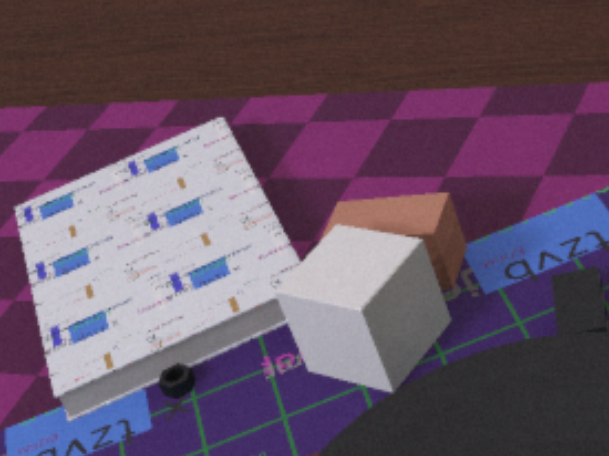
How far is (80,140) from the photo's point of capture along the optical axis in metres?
1.030

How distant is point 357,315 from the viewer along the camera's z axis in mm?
685

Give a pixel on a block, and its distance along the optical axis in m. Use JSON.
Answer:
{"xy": [579, 302], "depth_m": 0.701}

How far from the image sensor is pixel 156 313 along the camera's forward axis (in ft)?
2.610

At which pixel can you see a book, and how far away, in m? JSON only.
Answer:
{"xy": [153, 266], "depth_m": 0.833}

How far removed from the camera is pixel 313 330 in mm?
717

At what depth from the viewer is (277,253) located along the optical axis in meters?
0.804
